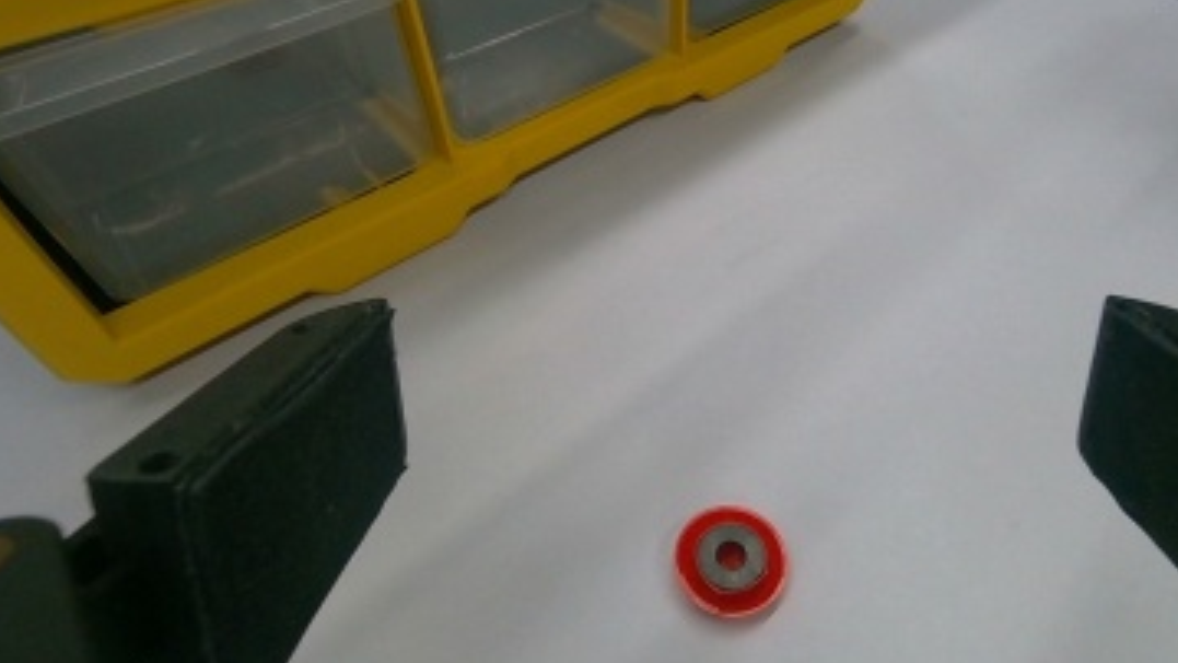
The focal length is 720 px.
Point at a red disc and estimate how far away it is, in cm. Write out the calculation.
Pixel: (730, 553)
Edges: (677, 561), (785, 561)
Apparent size = 785 - 677 = 108 px
Physical size: about 2.8 cm
Depth = focal length * physical size / apparent size = 720 * 2.8 / 108 = 18.7 cm
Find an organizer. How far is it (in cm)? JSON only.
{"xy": [273, 83], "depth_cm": 21.5}
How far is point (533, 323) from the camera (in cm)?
24.8
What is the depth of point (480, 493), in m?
0.204
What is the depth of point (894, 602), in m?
0.184
